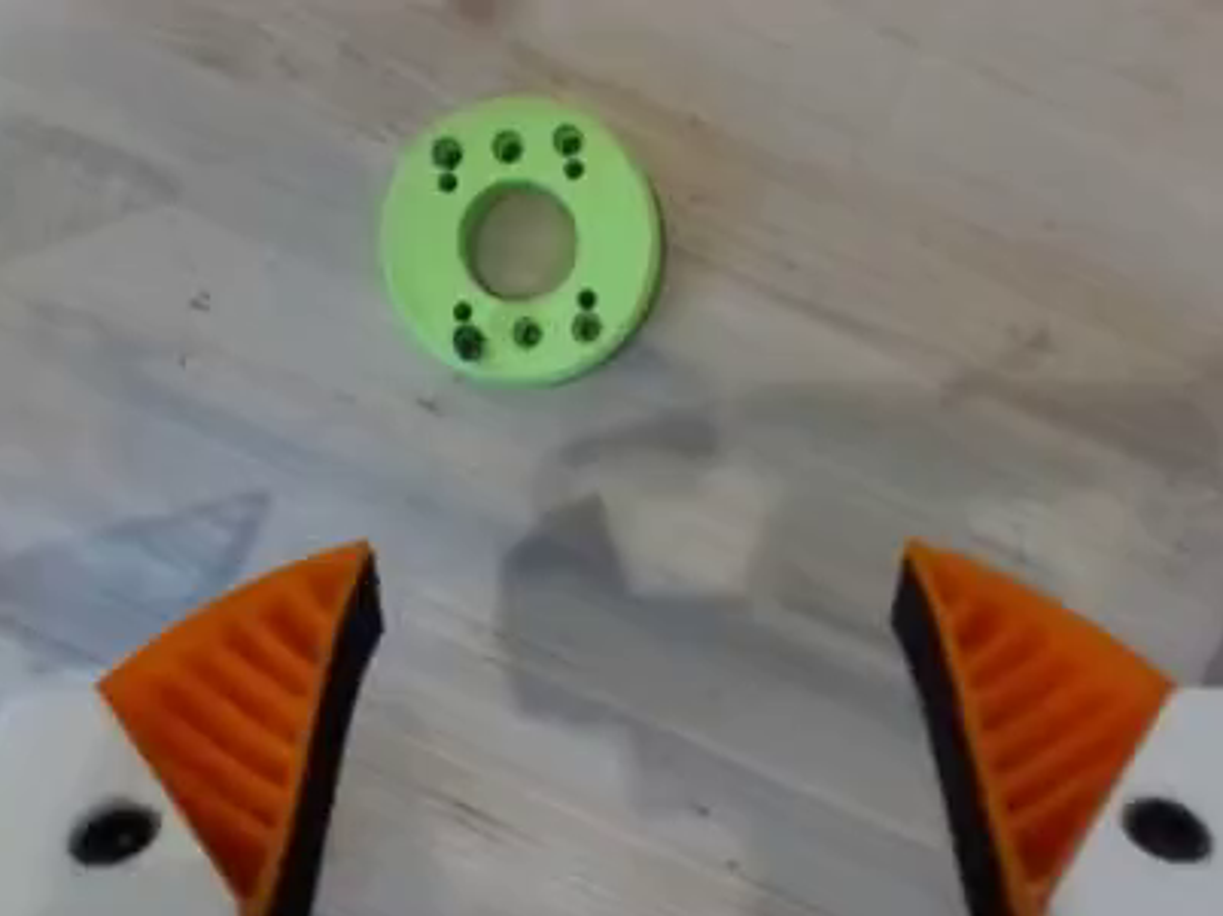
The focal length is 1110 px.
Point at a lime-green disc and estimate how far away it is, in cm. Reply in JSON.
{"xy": [515, 141], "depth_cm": 35.6}
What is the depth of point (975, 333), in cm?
36.4
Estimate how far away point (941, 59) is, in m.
0.355
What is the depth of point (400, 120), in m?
0.369
